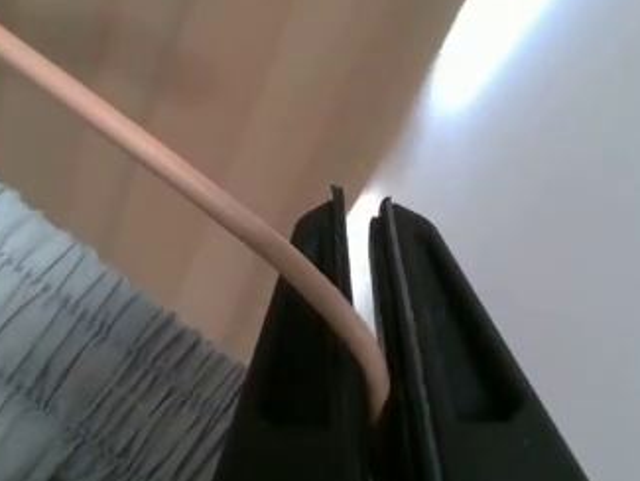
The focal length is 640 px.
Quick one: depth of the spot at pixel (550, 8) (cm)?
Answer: 74.0 centimetres from the camera.
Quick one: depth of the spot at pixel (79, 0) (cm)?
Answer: 71.7 centimetres from the camera.
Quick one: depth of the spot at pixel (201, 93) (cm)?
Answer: 86.6 centimetres from the camera.
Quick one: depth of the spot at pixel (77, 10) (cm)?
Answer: 72.5 centimetres from the camera.
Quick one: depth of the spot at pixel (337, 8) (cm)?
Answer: 78.4 centimetres from the camera.
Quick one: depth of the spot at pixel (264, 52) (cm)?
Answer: 82.9 centimetres from the camera.
